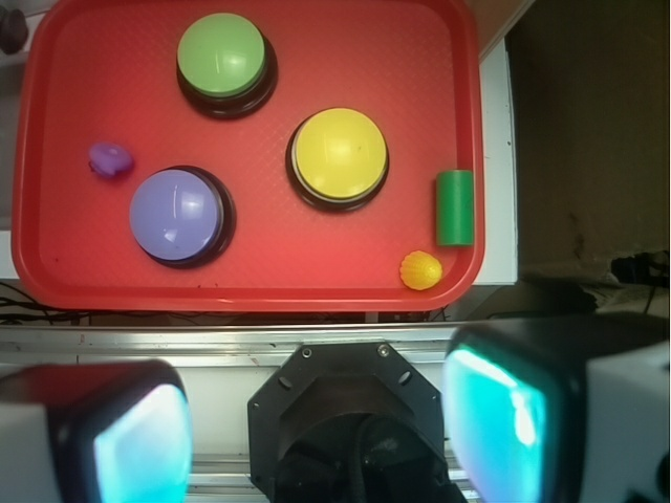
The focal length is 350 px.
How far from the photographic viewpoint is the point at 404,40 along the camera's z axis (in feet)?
1.041

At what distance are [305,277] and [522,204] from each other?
0.213 metres

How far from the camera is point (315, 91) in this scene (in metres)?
0.312

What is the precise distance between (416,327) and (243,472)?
19.6 cm

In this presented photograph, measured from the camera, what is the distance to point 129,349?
28.8 cm

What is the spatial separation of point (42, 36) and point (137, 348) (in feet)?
1.015

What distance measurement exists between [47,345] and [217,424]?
16.3 cm

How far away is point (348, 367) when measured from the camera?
26.6 cm

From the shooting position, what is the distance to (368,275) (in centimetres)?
30.7

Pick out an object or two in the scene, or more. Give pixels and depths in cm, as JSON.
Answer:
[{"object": "tray", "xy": [263, 278], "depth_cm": 30.3}, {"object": "toy", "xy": [108, 159], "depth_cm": 27.9}, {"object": "purple button", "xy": [178, 216], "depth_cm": 27.0}, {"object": "metal rail", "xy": [242, 341], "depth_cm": 29.5}]

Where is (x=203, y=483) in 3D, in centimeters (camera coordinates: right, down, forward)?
(-10.0, 19.8, 28.9)

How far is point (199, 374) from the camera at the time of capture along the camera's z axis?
0.295 meters

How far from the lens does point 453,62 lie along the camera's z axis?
318 mm

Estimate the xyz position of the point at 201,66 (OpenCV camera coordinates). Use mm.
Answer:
(-96, -157, 277)

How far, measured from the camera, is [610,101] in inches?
10.02
